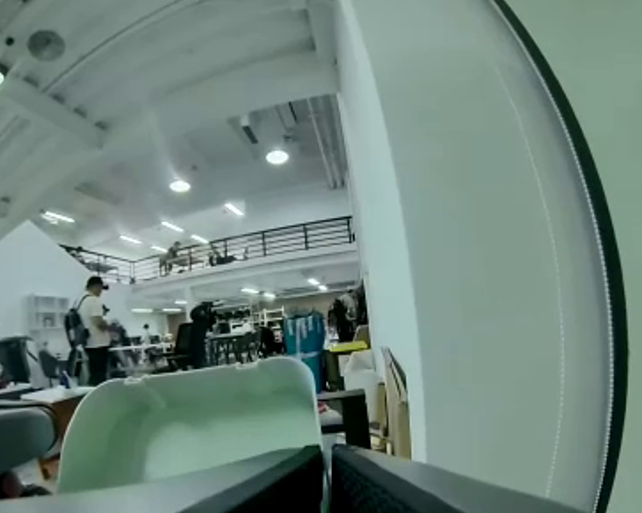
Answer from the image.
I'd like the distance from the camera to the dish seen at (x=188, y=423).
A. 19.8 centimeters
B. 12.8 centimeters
B. 12.8 centimeters
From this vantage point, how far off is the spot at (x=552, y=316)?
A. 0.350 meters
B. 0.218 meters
B. 0.218 meters
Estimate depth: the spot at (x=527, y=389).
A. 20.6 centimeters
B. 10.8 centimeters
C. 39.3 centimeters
A. 20.6 centimeters
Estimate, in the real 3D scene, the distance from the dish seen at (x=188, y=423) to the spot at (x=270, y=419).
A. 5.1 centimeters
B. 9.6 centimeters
A. 5.1 centimeters
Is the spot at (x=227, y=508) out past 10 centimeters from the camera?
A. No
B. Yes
A. No
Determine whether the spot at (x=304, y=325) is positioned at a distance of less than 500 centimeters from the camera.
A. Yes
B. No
A. Yes
